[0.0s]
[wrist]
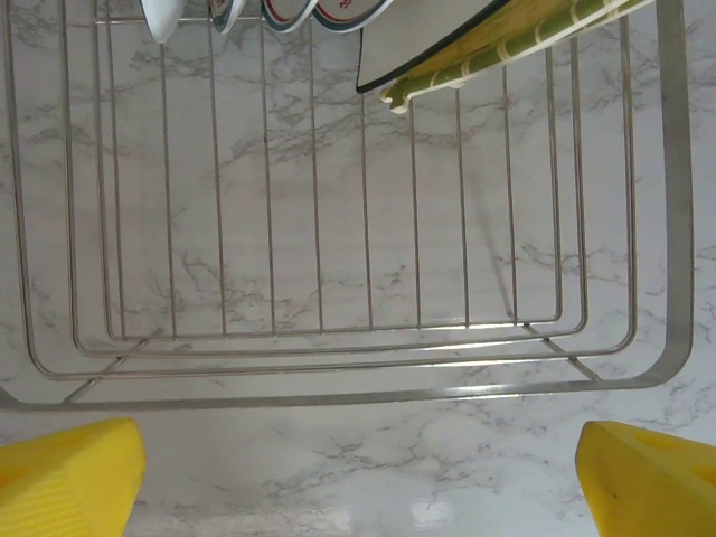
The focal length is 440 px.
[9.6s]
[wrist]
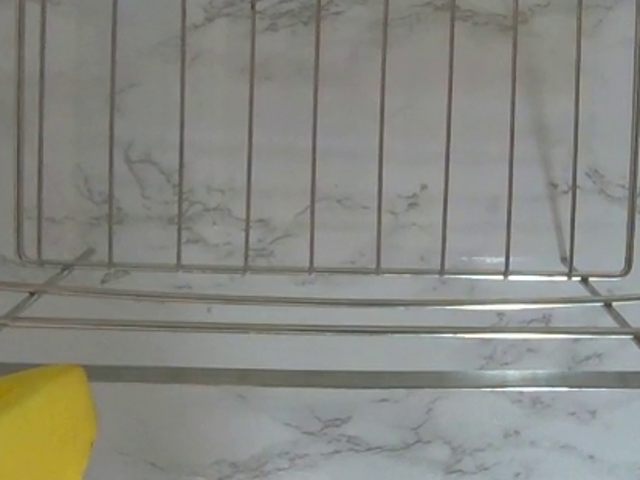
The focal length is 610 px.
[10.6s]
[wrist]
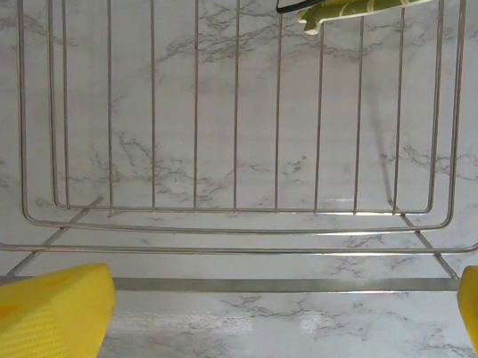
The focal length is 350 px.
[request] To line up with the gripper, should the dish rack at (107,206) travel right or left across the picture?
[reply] right
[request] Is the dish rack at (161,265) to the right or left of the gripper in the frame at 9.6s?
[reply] left
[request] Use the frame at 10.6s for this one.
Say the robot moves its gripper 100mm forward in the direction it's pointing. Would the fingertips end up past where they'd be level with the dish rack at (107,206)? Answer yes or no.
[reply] no
